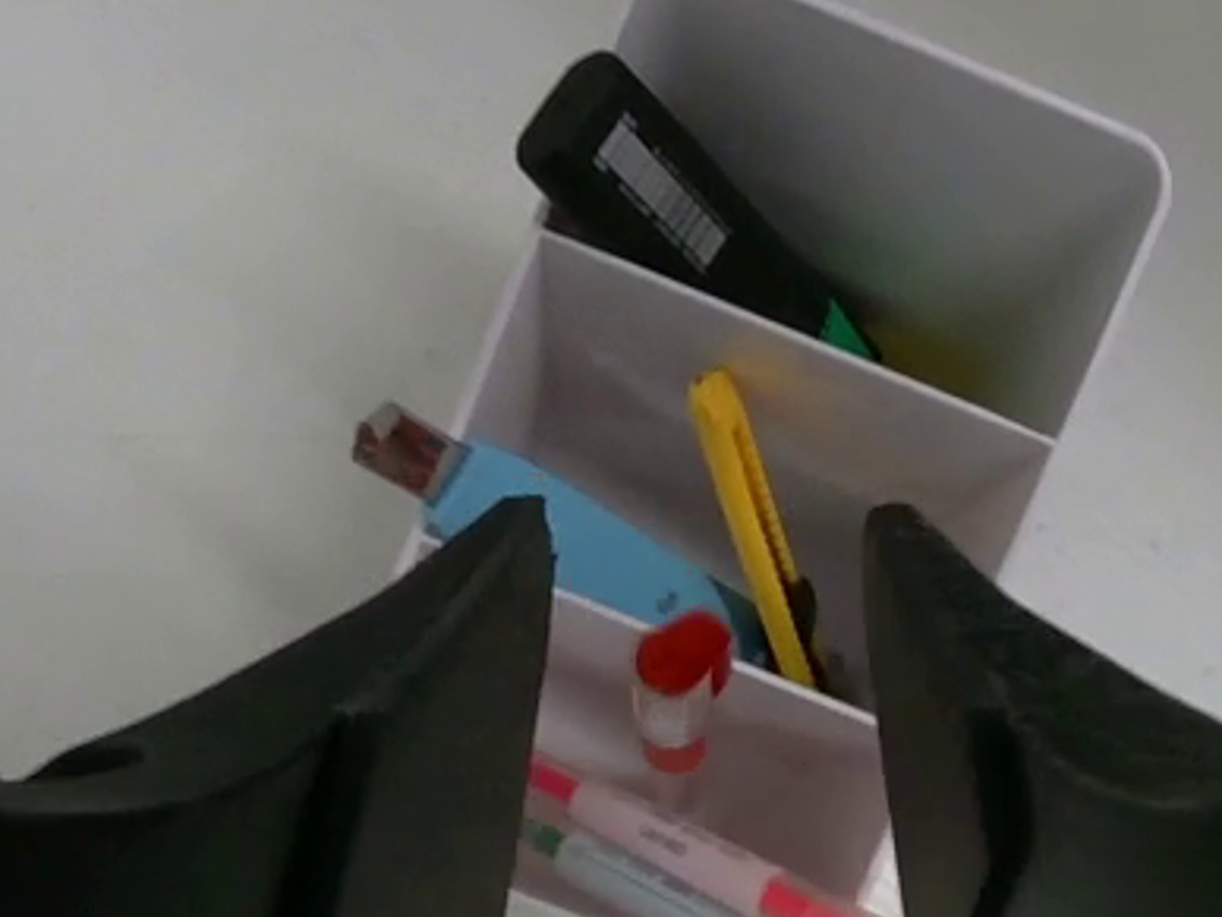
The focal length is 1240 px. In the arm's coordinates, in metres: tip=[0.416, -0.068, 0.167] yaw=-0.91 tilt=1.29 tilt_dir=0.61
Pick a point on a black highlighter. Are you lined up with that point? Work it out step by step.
Black highlighter: at (606, 152)
Where the gripper would land if it went straight down: (652, 627)
Offset right in the picture ≈ -0.012 m
Offset up in the picture ≈ 0.066 m
Picture right, in the arm's axes = (cos(yaw), sin(yaw)) = (cos(-0.91), sin(-0.91)) = (0.614, -0.790)
Picture up, in the arm's axes = (-sin(yaw), cos(yaw)) = (0.790, 0.614)
Move = offset right × picture right + offset up × picture up = -0.012 × (0.614, -0.790) + 0.066 × (0.790, 0.614) = (0.045, 0.050) m
Goal = tip + move = (0.416, -0.068) + (0.045, 0.050) = (0.461, -0.018) m
Distance to move = √(0.045² + 0.050²) = 0.067 m
Lined up (within 0.02 m)? 0.067 ≥ 0.02, so no
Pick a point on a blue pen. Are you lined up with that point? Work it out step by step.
Blue pen: at (612, 562)
Where the gripper would land if it went straight down: (652, 627)
Offset right in the picture ≈ -0.005 m
Offset up in the picture ≈ 0.014 m
Picture right, in the arm's axes = (cos(yaw), sin(yaw)) = (cos(-0.91), sin(-0.91)) = (0.614, -0.790)
Picture up, in the arm's axes = (-sin(yaw), cos(yaw)) = (0.790, 0.614)
Move = offset right × picture right + offset up × picture up = -0.005 × (0.614, -0.790) + 0.014 × (0.790, 0.614) = (0.008, 0.013) m
Goal = tip + move = (0.416, -0.068) + (0.008, 0.013) = (0.424, -0.055) m
Distance to move = √(0.008² + 0.013²) = 0.015 m
Lined up (within 0.02 m)? 0.015 < 0.02, so yes
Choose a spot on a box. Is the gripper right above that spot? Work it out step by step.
Box: at (977, 212)
Where the gripper would land if it went straight down: (652, 627)
Offset right in the picture ≈ 0.058 m
Offset up in the picture ≈ 0.076 m
Picture right, in the arm's axes = (cos(yaw), sin(yaw)) = (cos(-0.91), sin(-0.91)) = (0.614, -0.790)
Picture up, in the arm's axes = (-sin(yaw), cos(yaw)) = (0.790, 0.614)
Move = offset right × picture right + offset up × picture up = 0.058 × (0.614, -0.790) + 0.076 × (0.790, 0.614) = (0.096, 0.001) m
Goal = tip + move = (0.416, -0.068) + (0.096, 0.001) = (0.512, -0.067) m
Distance to move = √(0.096² + 0.001²) = 0.096 m
Lined up (within 0.02 m)? 0.096 ≥ 0.02, so no
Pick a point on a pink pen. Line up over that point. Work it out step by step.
Pink pen: at (697, 858)
Where the gripper would land if it went straight down: (652, 627)
Offset right in the picture ≈ 0.012 m
Offset up in the picture ≈ -0.036 m
Picture right, in the arm's axes = (cos(yaw), sin(yaw)) = (cos(-0.91), sin(-0.91)) = (0.614, -0.790)
Picture up, in the arm's axes = (-sin(yaw), cos(yaw)) = (0.790, 0.614)
Move = offset right × picture right + offset up × picture up = 0.012 × (0.614, -0.790) + (-0.036) × (0.790, 0.614) = (-0.021, -0.032) m
Goal = tip + move = (0.416, -0.068) + (-0.021, -0.032) = (0.395, -0.100) m
Distance to move = √((-0.021)² + (-0.032)²) = 0.038 m
Lined up already (within 0.02 m)? 0.038 ≥ 0.02, so no
